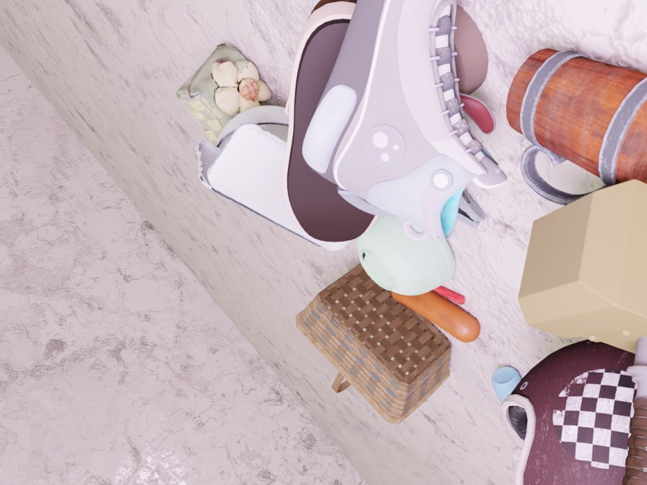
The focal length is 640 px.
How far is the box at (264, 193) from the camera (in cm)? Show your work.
Edge pixels: (198, 161), (348, 243)
Real size ≈ 21.4 cm
Apparent size = sqrt((348 - 198)^2 + (243 - 161)^2) = 171 px
Distance = focal length * real size / apparent size = 640 * 21.4 / 171 = 80.1 cm
